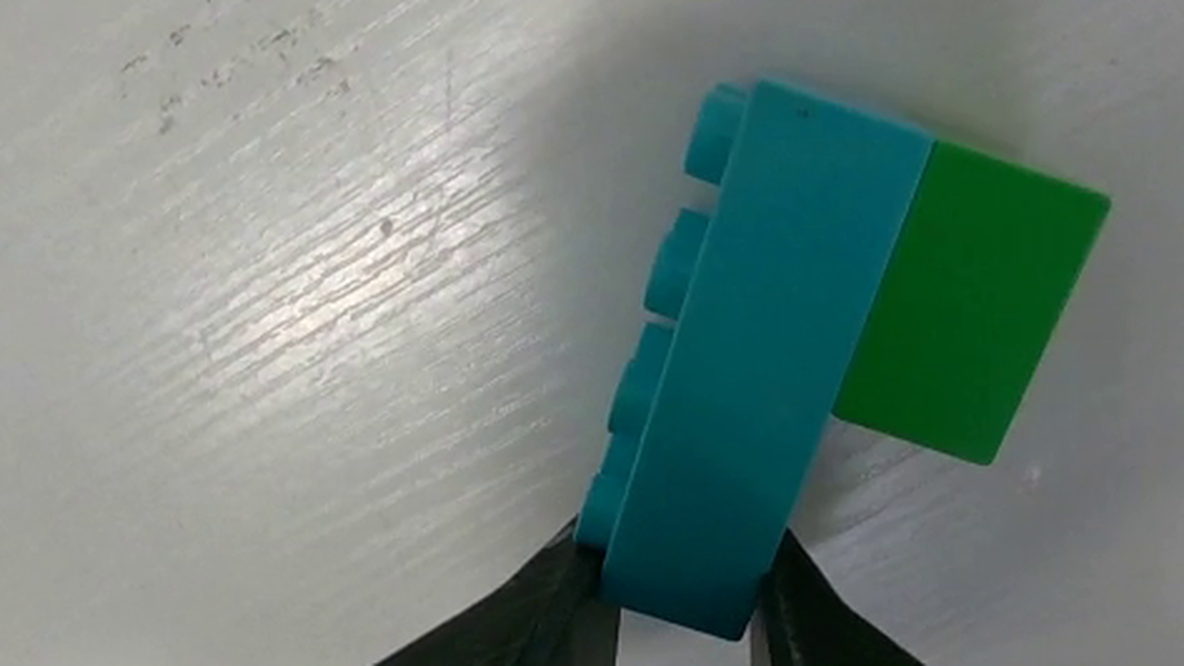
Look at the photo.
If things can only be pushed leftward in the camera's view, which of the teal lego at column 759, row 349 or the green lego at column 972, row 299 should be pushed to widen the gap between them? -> The teal lego
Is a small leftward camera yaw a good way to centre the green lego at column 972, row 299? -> No
